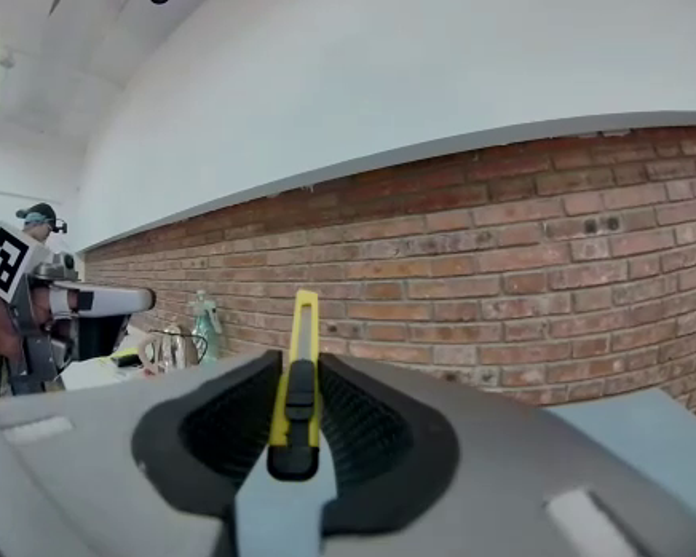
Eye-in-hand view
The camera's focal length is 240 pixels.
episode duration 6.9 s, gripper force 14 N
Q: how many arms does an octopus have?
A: Eight arms
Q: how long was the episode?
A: 6.9 s
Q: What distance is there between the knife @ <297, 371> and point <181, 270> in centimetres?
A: approximately 126 cm
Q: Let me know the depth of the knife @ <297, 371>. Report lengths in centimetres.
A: approximately 11 cm
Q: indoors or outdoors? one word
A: Indoors
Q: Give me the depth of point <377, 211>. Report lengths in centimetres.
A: approximately 68 cm
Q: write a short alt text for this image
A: A gripper holds a yellow box cutter in front of a brick wall, with a person in a cap off to the left.
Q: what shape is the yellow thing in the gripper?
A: Long, thin and narrow
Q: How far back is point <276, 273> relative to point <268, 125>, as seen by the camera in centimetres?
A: approximately 18 cm
